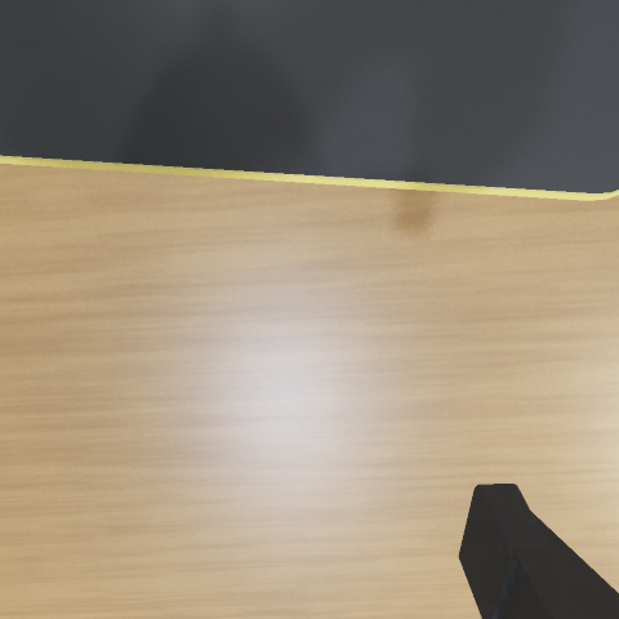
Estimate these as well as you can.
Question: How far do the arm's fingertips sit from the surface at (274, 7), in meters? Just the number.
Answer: 0.080

